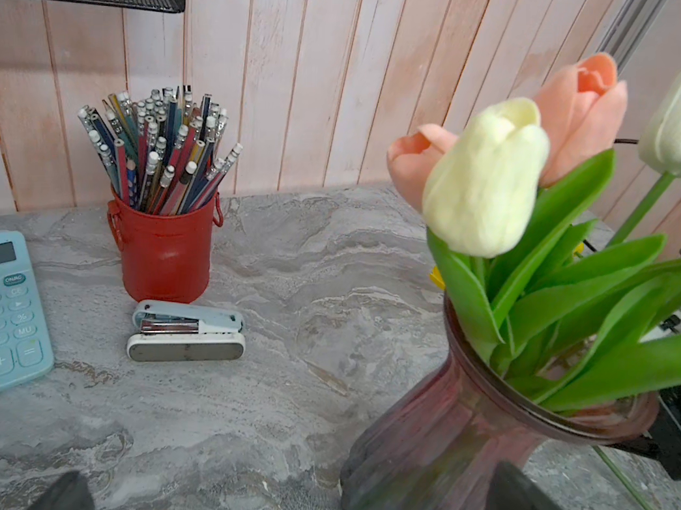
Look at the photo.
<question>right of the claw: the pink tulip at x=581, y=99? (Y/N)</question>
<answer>Y.</answer>
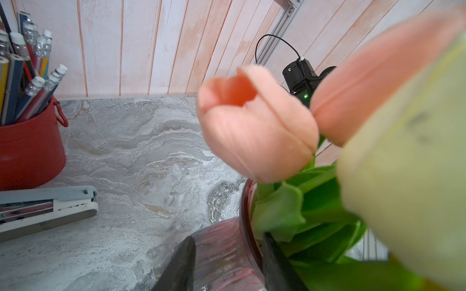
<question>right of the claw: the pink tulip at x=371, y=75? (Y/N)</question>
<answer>Y.</answer>
